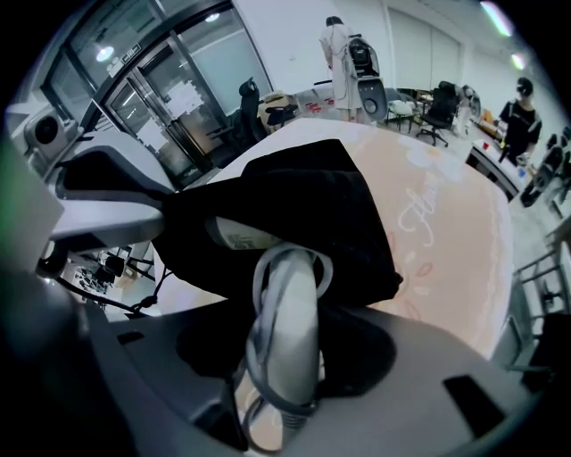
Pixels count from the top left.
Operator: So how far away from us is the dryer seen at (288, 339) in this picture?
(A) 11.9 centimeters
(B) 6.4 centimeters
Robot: (B) 6.4 centimeters
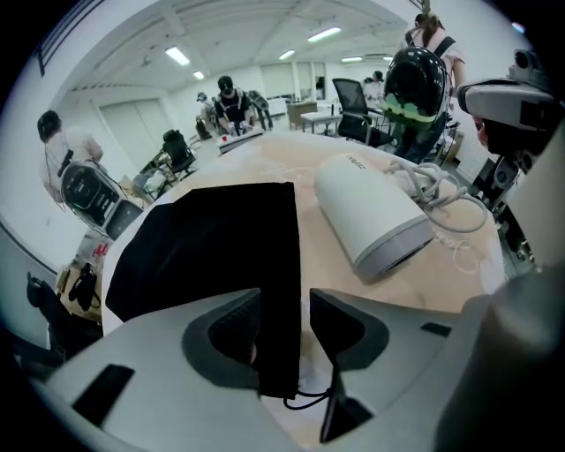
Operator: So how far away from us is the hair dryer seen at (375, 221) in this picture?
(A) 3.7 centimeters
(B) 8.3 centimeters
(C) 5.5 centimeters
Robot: (B) 8.3 centimeters
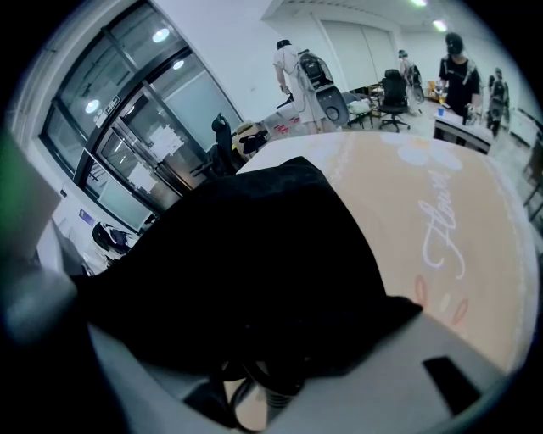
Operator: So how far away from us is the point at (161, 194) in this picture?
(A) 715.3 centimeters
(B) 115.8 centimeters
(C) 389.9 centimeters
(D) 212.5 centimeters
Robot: (D) 212.5 centimeters
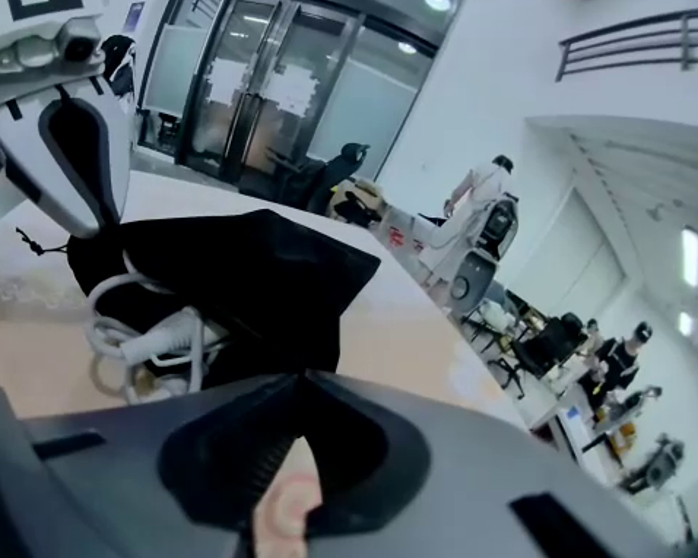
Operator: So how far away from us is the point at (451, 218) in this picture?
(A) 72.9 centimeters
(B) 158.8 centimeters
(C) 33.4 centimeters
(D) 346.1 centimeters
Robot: (B) 158.8 centimeters
